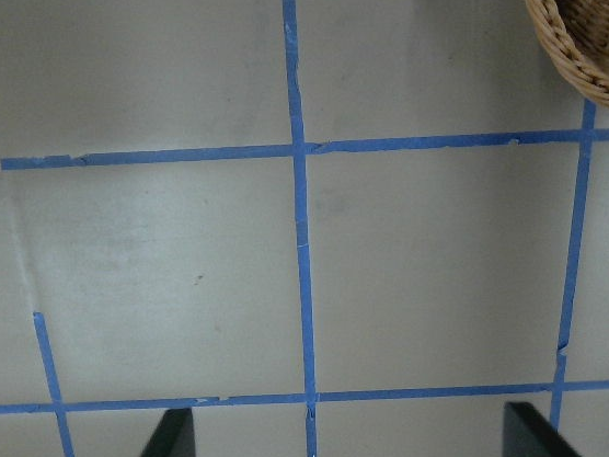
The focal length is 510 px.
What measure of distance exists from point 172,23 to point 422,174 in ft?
0.76

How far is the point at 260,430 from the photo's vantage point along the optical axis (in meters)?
0.50

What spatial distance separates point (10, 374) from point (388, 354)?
35.8 cm

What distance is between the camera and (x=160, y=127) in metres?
0.41

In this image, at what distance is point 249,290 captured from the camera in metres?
0.46

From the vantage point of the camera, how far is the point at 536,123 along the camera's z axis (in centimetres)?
41.1

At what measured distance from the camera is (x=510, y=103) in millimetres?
407

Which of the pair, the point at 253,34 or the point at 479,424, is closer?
the point at 253,34

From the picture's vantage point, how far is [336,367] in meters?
0.48

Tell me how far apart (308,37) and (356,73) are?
4.6 cm

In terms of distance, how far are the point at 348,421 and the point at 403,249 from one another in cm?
18.3

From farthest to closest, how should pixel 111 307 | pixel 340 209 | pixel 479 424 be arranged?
1. pixel 479 424
2. pixel 111 307
3. pixel 340 209

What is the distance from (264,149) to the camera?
41.9cm

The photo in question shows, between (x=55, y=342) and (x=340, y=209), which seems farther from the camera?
(x=55, y=342)

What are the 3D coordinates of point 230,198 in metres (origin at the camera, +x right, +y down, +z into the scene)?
(-0.062, -0.025, 0.431)

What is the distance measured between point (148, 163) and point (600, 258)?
398 mm

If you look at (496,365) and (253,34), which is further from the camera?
(496,365)

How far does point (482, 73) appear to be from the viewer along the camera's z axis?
1.313 feet

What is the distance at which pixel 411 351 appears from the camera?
18.60 inches

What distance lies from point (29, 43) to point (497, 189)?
1.290 feet

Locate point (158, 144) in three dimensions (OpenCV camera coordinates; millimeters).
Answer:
(-120, -69, 418)

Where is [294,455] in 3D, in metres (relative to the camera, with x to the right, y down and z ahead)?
(-0.010, 0.227, 0.508)

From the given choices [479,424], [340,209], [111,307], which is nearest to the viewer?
[340,209]
